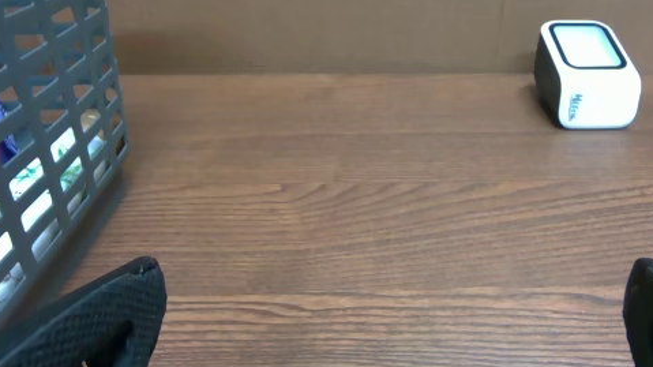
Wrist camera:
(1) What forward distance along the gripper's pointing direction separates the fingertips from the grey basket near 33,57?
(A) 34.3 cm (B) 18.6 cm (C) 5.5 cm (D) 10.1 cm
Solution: B
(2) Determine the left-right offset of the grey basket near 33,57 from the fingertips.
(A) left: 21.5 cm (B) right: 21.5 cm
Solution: A
